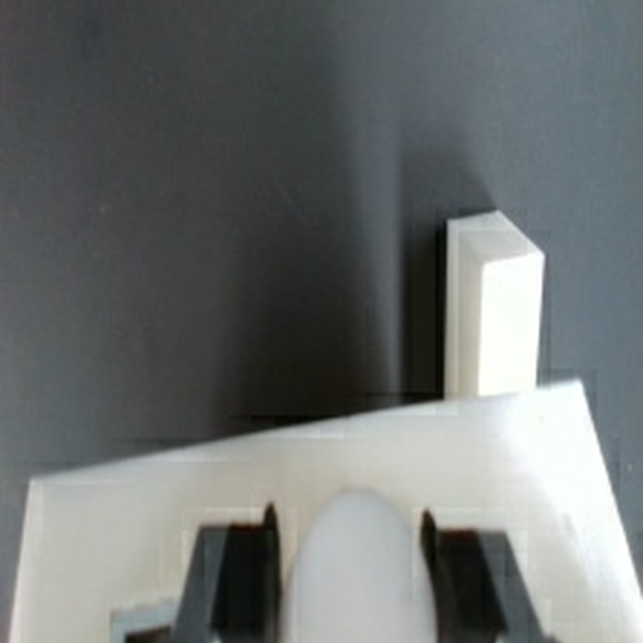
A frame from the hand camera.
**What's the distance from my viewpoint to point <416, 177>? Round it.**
17 centimeters

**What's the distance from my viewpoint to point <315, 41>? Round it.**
15 centimeters

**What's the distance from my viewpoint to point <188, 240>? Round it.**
16 centimeters

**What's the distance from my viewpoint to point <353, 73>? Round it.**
16 centimeters

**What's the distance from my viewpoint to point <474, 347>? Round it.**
16 centimeters

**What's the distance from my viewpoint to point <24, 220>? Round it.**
15 centimeters

